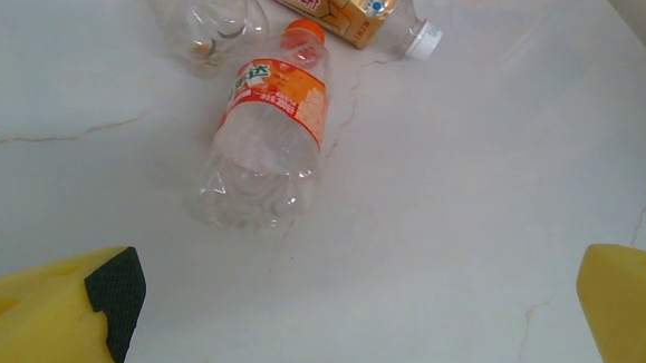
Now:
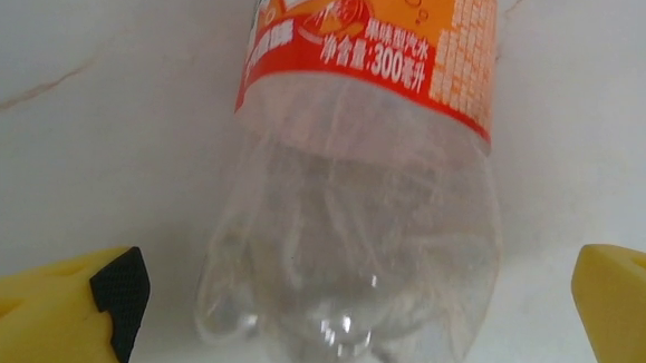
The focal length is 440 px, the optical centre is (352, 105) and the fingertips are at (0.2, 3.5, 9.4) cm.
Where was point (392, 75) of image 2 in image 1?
[283, 106]
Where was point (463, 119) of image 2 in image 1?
[307, 129]
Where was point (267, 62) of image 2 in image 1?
[240, 100]
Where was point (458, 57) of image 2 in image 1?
[306, 110]
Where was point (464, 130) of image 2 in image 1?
[308, 133]
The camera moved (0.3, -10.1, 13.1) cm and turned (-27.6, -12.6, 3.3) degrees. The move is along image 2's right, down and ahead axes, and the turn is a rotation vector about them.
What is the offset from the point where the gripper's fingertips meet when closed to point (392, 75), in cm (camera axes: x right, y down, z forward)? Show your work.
Same point in image 1: (283, 106)
Lens distortion: small
Corrected for the turn = (283, 106) rotated by (27.6, 12.6, -3.3) degrees = (373, -122)
Shift in y = -122 - 75 = -197 px
Pixels from centre = -122 - 105 = -227 px
Depth = (focal length * move down - pixels from centre * move ahead) / shift = (440 * (-10.1) - (-227) * 13.1) / (-197) = (-4444 - (-2973.7)) / (-197) = -1470.3 / (-197) = 7.5 cm
Right of the camera = (x - centre x) * depth / focal length = (392 - 352) * 7.5 / 440 = 0.7 cm
Down from the camera = (y - centre y) * depth / focal length = (75 - 105) * 7.5 / 440 = -0.5 cm
Offset = (right, down, depth) - fingertips = (0.7, -0.5, 7.5) - (0.2, 3.5, 9.4) = (0.5, -4.0, -1.9) cm
Is that point where the fingertips would close? no
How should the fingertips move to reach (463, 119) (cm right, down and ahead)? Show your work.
Same point in image 1: (307, 129)
Lens distortion: small
Corrected for the turn = (307, 129) rotated by (27.6, 12.6, -3.3) degrees = (401, -96)
Shift in y = -96 - 119 = -215 px
Pixels from centre = -96 - 105 = -201 px
Depth = (focal length * move down - pixels from centre * move ahead) / shift = (440 * (-10.1) - (-201) * 13.1) / (-215) = (-4444 - (-2633.1)) / (-215) = -1810.9 / (-215) = 8.4 cm
Right of the camera = (x - centre x) * depth / focal length = (463 - 352) * 8.4 / 440 = 2.1 cm
Down from the camera = (y - centre y) * depth / focal length = (119 - 105) * 8.4 / 440 = 0.3 cm
Offset = (right, down, depth) - fingertips = (2.1, 0.3, 8.4) - (0.2, 3.5, 9.4) = (1.9, -3.2, -1.0) cm
Is that point where the fingertips would close? no
